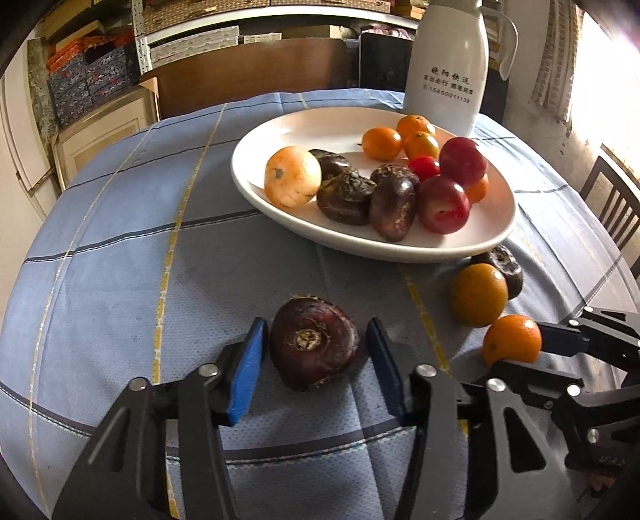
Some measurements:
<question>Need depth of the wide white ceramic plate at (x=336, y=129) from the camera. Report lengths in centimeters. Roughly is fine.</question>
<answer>27 centimeters</answer>
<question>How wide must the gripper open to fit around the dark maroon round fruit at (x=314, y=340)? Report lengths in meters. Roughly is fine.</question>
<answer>0.04 meters</answer>
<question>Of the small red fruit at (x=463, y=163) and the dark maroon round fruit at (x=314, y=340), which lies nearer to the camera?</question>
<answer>the dark maroon round fruit</answer>
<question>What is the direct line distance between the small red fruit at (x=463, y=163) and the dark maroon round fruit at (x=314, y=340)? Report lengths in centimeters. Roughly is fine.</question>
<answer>15 centimeters</answer>
